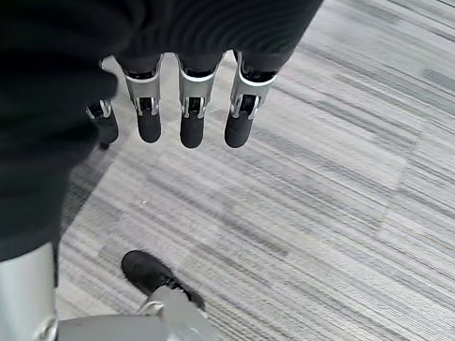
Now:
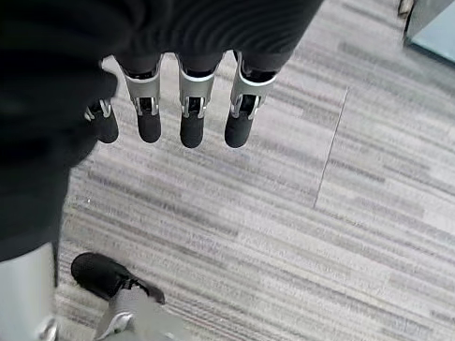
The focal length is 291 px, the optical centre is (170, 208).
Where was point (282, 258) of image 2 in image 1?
[332, 285]
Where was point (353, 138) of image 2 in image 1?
[428, 169]
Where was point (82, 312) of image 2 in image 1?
[127, 306]
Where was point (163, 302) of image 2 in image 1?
[203, 309]
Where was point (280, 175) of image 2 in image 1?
[340, 199]
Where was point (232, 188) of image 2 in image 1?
[287, 207]
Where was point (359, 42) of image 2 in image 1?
[444, 68]
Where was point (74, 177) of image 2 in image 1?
[133, 179]
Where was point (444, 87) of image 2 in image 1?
out of view
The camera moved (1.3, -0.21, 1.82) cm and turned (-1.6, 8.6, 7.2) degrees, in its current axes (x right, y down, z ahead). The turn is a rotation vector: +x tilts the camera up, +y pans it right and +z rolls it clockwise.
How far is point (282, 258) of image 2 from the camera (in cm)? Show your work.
Same point in image 1: (332, 285)
Lens distortion: small
With the camera's turn undone = (332, 285) rotated by (1.6, -8.6, -7.2) degrees = (285, 255)
Parallax in x = 285 - 282 = 3 px, too small to triangulate
Depth ≈ 56.0 cm
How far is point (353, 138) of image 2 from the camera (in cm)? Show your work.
Same point in image 1: (428, 169)
Lens distortion: small
With the camera's turn undone = (428, 169) rotated by (1.6, -8.6, -7.2) degrees = (353, 139)
Parallax in y = 139 - 138 = 1 px, too small to triangulate
Depth ≈ 62.3 cm
